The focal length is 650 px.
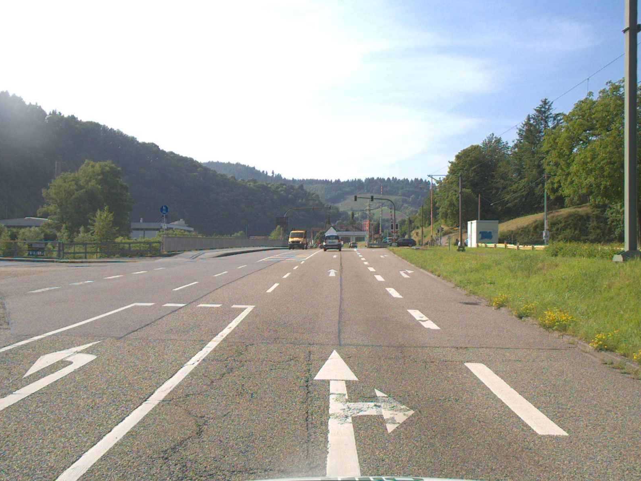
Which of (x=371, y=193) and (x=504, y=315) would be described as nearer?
(x=504, y=315)

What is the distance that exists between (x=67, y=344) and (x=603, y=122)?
47.2 metres

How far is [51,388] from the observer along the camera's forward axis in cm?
601

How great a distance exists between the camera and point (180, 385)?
630 centimetres

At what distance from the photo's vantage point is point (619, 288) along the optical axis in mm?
12229

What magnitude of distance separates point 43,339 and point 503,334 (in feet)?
21.8

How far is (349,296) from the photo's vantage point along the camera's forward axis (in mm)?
15682

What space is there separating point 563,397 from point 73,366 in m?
5.05

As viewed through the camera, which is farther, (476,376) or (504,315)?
(504,315)

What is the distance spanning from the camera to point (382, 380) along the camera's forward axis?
6.71 meters

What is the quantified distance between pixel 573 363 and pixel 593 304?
4.14 m

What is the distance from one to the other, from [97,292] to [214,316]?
17.5 feet

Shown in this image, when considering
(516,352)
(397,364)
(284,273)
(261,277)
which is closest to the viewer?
(397,364)

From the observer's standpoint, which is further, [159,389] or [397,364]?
[397,364]

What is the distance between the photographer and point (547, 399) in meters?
6.10

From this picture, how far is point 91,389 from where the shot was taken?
6111mm

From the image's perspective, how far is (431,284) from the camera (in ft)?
65.3

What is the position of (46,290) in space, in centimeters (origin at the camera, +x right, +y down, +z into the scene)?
(-659, 114, 1576)

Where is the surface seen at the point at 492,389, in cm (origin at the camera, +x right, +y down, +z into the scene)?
(169, 140, 634)

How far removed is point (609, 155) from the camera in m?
43.9

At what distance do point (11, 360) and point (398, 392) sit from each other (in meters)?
4.24

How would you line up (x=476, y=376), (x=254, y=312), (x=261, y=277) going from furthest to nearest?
(x=261, y=277) > (x=254, y=312) > (x=476, y=376)

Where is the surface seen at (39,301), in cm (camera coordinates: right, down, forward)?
(-561, 116, 1308)
